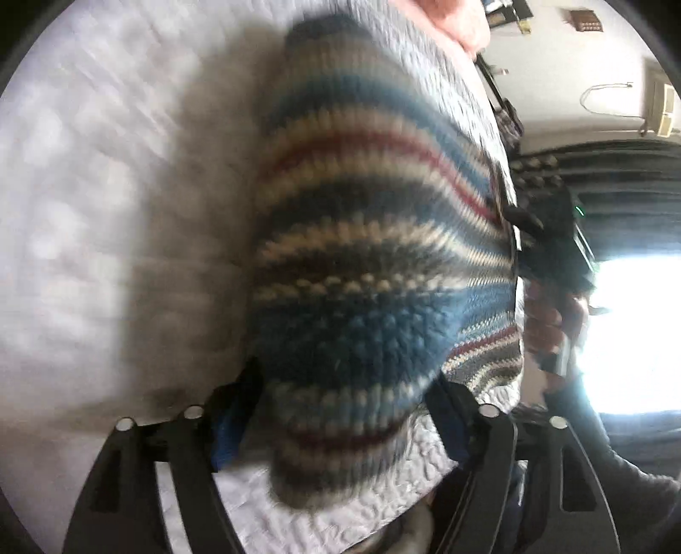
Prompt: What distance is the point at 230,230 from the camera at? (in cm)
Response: 12.5

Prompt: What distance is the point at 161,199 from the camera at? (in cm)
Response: 9.8

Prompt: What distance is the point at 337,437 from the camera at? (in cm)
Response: 8.3

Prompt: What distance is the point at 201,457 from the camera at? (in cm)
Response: 5.4

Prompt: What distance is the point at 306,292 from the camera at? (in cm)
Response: 8.5

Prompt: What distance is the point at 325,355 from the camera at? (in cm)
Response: 8.2

